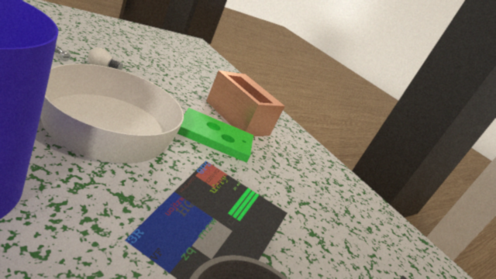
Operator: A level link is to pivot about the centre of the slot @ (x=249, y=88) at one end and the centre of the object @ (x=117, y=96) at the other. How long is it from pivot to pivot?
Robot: 7 inches
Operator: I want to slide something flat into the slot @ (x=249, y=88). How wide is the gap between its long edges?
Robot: 1 inch
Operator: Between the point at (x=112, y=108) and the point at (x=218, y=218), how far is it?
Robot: 7 inches
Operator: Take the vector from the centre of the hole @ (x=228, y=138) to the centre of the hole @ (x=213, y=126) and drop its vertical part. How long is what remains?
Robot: 1 inch
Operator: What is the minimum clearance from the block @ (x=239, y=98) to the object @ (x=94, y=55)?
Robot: 5 inches
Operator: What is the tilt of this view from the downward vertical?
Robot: 65°
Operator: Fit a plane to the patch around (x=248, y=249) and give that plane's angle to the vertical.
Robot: 72°
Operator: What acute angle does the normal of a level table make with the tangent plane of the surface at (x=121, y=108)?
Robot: 90°
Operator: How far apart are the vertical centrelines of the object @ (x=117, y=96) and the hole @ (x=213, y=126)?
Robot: 5 inches
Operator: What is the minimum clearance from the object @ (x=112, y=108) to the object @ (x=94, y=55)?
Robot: 2 inches
